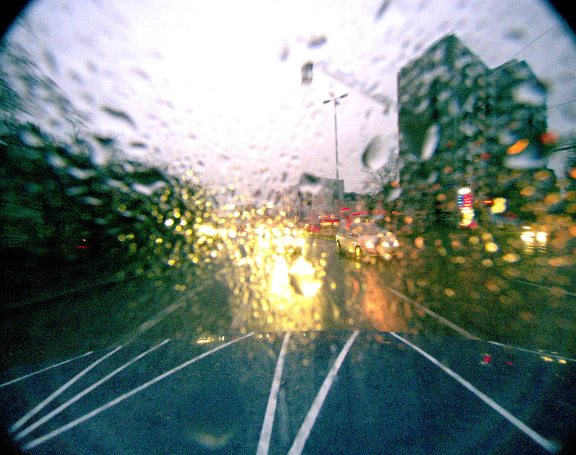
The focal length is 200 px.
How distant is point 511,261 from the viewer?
7925 mm

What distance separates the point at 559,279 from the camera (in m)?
5.55

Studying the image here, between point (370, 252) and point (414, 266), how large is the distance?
285cm

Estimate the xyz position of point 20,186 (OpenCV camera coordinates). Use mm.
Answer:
(-7658, -1233, 5767)

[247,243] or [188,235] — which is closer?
[247,243]

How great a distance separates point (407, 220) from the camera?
79.7 feet

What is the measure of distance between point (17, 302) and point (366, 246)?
1075 centimetres

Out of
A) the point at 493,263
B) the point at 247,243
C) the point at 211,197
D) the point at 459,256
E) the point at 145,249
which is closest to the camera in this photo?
the point at 493,263

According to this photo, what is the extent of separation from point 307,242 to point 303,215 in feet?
12.4

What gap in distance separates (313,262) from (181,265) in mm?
20159

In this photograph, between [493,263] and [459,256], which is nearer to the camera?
[493,263]

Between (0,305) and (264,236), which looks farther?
(264,236)

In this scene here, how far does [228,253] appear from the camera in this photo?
46.3ft

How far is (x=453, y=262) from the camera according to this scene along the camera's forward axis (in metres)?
9.20

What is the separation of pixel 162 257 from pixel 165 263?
188 cm

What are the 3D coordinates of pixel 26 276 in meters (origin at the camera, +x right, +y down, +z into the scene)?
(-7.83, 1.39, 6.03)

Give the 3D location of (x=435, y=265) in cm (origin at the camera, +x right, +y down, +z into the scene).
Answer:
(675, 164, 934)

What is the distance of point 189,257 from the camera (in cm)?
1256

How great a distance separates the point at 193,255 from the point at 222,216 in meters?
30.0

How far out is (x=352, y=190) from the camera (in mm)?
19899

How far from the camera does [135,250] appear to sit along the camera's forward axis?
35.8ft

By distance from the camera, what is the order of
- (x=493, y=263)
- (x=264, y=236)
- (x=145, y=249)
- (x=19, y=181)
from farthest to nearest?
1. (x=264, y=236)
2. (x=145, y=249)
3. (x=493, y=263)
4. (x=19, y=181)

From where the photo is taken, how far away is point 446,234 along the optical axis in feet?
30.5
